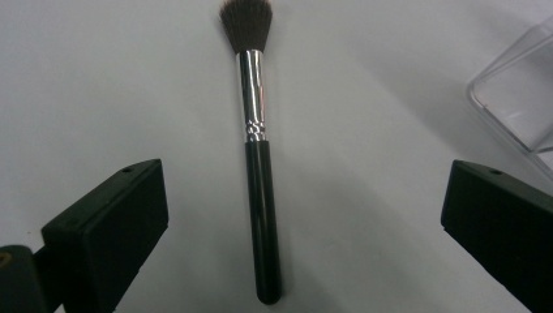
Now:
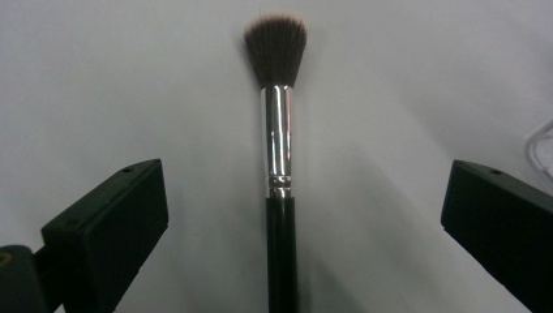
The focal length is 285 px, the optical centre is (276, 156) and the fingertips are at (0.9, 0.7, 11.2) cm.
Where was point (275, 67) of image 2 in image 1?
[246, 33]
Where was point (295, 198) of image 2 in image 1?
[270, 145]
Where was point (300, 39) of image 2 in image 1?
[265, 10]
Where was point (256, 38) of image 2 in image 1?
[228, 12]
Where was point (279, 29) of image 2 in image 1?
[246, 2]
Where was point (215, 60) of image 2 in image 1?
[197, 37]
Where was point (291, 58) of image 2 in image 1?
[259, 25]
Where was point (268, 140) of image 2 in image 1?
[243, 95]
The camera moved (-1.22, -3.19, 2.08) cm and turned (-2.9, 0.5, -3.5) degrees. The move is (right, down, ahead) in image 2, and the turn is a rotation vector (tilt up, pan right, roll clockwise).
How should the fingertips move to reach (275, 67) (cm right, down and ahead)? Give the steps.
Match in image 1: (246, 33)
Lens distortion: small
With the camera's turn undone = (246, 33) rotated by (2.9, -0.5, 3.5) degrees = (251, 14)
Parallax in y = 14 − 67 = -53 px
Pixels from centre = 14 − 156 = -142 px
Depth = (focal length × move down − pixels from centre × move ahead) / parallax = (285 × (-3.19) − (-142) × 2.08) / (-53) = (-909.15 − (-295.36)) / (-53) = -613.79 / (-53) = 11.6 cm
Right of the camera = (x − centre x) × depth / focal length = (275 − 276) × 11.6 / 285 = 0.0 cm
Down from the camera = (y − centre y) × depth / focal length = (67 − 156) × 11.6 / 285 = -3.6 cm
Offset = (right, down, depth) − fingertips = (0.0, -3.6, 11.6) − (0.9, 0.7, 11.2) = (-0.9, -4.3, 0.4) cm
Between the fingers? no
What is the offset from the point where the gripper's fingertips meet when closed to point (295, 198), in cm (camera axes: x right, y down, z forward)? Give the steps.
Match in image 1: (270, 145)
Lens distortion: small
With the camera's turn undone = (270, 145) rotated by (2.9, -0.5, 3.5) degrees = (269, 130)
Parallax in y = 130 − 198 = -68 px
Pixels from centre = 130 − 156 = -26 px
Depth = (focal length × move down − pixels from centre × move ahead) / parallax = (285 × (-3.19) − (-26) × 2.08) / (-68) = (-909.15 − (-54.08)) / (-68) = -855.07 / (-68) = 12.6 cm
Right of the camera = (x − centre x) × depth / focal length = (295 − 276) × 12.6 / 285 = 0.8 cm
Down from the camera = (y − centre y) × depth / focal length = (198 − 156) × 12.6 / 285 = 1.9 cm
Offset = (right, down, depth) − fingertips = (0.8, 1.9, 12.6) − (0.9, 0.7, 11.2) = (-0.1, 1.2, 1.4) cm
Between the fingers? maybe
